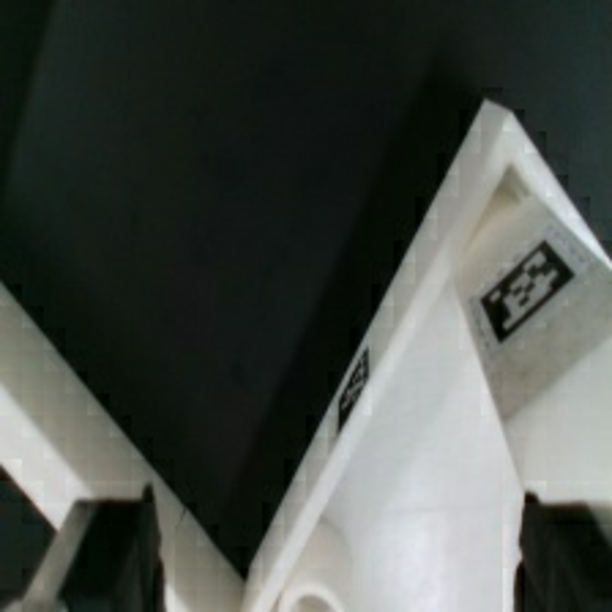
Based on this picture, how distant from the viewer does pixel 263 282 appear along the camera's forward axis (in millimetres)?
194

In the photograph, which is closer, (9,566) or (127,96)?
(127,96)

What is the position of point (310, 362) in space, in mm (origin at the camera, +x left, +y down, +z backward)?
(0, 16, -199)

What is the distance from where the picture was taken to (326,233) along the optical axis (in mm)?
187

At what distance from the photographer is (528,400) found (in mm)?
102

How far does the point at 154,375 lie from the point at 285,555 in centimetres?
8.1

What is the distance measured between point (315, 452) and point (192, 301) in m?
0.069

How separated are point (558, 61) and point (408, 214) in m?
0.064

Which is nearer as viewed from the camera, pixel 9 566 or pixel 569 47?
pixel 569 47

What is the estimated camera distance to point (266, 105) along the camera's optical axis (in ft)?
0.590

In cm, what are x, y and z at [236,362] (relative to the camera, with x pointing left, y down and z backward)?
(3.5, 1.6, -20.3)

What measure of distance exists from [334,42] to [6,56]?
0.144 metres

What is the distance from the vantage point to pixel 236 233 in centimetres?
19.2

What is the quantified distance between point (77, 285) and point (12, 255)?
1.30 inches

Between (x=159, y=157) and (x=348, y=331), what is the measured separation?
94 mm

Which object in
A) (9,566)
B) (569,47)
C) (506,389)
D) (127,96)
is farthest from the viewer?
(9,566)

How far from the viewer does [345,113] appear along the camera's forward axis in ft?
0.581

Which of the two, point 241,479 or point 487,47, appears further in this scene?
point 241,479

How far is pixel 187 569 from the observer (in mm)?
203

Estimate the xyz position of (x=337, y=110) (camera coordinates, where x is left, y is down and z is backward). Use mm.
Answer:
(-11, -44, -177)

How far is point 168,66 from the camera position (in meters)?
0.182

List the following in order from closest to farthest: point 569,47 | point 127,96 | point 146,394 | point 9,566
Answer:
point 569,47
point 127,96
point 146,394
point 9,566

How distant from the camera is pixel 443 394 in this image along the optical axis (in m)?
0.191
